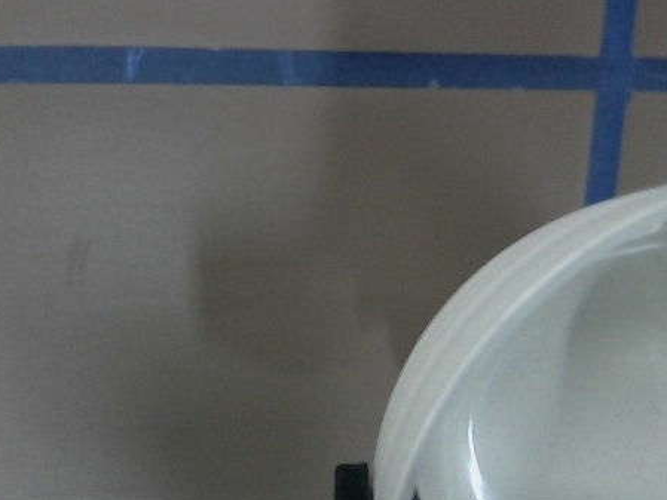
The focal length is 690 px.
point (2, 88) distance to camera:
0.183m.
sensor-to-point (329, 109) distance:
0.196m.
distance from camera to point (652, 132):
0.212m.
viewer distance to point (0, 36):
0.181m.
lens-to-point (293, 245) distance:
0.203m.
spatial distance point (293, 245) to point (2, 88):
0.090m.
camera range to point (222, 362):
0.207m.
